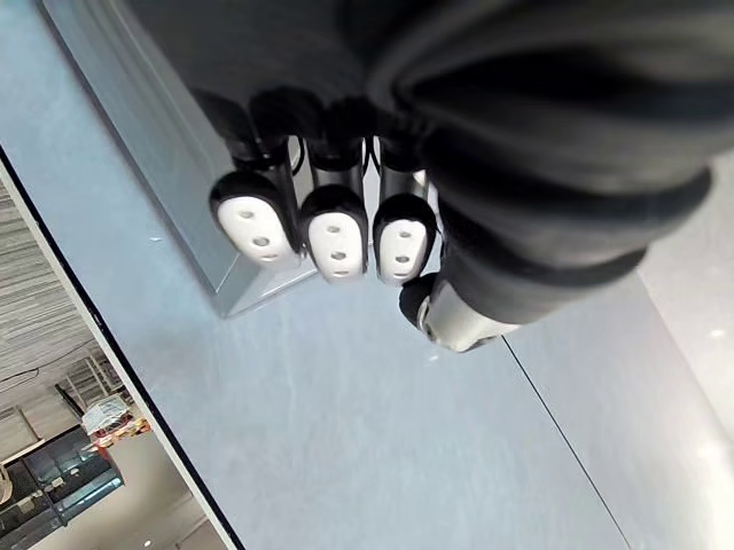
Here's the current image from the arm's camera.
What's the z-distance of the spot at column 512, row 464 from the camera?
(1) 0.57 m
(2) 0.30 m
(1)
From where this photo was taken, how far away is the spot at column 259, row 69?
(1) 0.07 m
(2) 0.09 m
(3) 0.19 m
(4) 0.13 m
(1)
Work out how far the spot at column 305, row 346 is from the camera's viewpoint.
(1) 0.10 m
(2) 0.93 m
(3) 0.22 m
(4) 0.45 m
(4)
